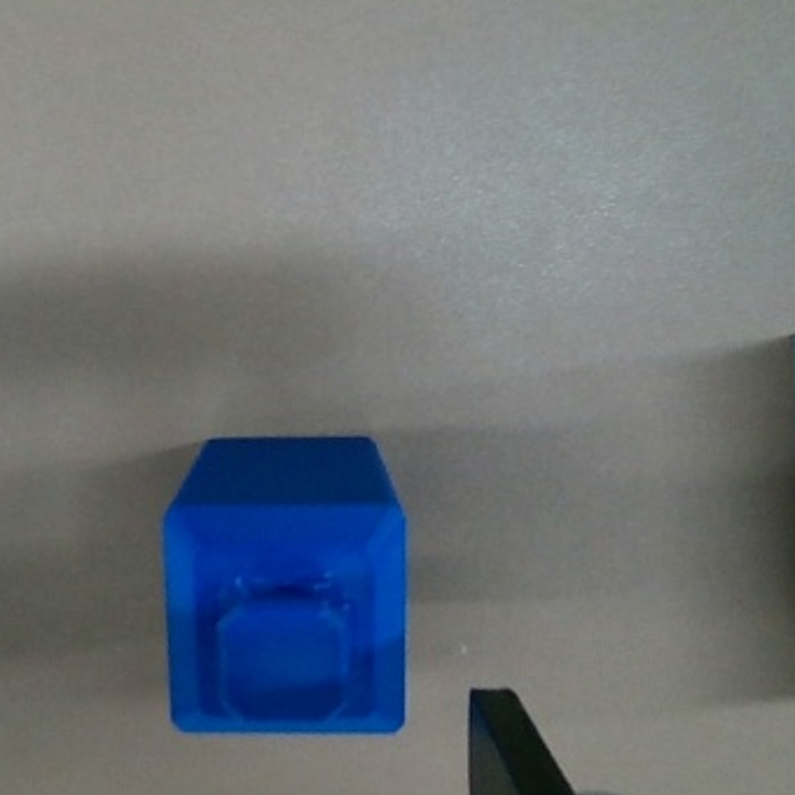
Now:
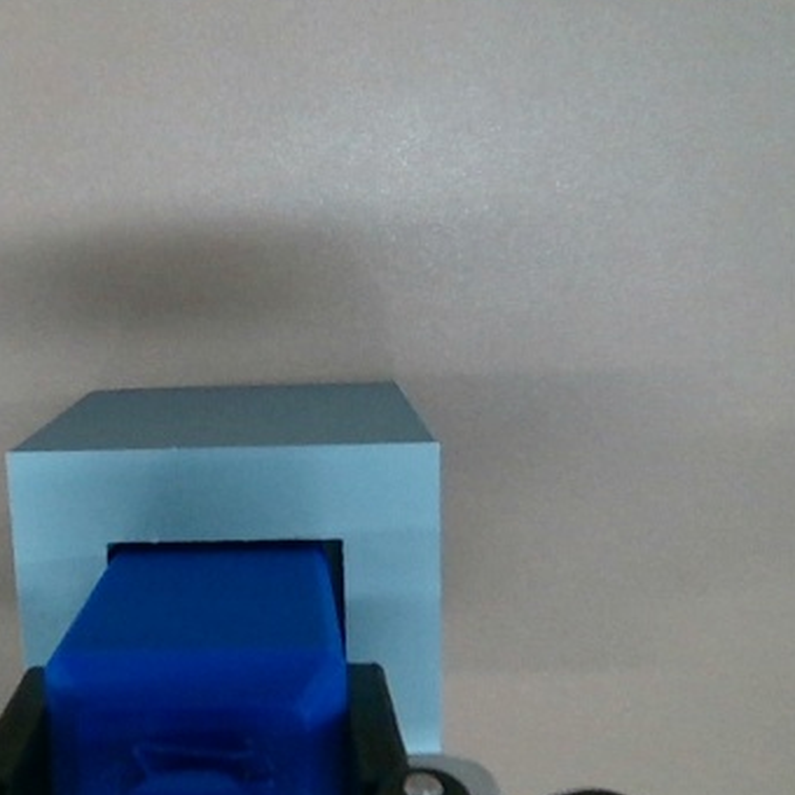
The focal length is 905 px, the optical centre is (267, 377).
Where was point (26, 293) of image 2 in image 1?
[719, 231]
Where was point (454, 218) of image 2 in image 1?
out of view
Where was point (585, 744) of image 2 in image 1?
out of view
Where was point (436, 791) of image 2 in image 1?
on the gripper
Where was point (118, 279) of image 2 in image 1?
out of view
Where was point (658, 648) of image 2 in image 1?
out of view
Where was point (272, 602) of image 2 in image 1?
moved
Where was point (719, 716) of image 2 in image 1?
out of view
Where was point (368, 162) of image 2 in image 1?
out of view
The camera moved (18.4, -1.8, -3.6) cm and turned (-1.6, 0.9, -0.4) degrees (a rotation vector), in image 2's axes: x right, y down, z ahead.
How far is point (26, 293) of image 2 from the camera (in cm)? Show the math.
In image 1: (719, 231)
Lens distortion: small
With the camera's turn undone = (719, 231) rotated by (1.6, -0.9, 0.4) degrees = (705, 209)
Disparity in x = 705 - 26 = 679 px
Pixels from centre = 705 - 267 = 438 px
Depth = (focal length * move right - pixels from centre * move ahead) / disparity = (905 * 18.4 - 438 * (-3.6)) / 679 = (16652 - (-1576.8)) / 679 = 18228.8 / 679 = 26.8 cm
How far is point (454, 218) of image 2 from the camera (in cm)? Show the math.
In image 1: out of view, so can't triangulate
Estimated depth ~ 25.9 cm
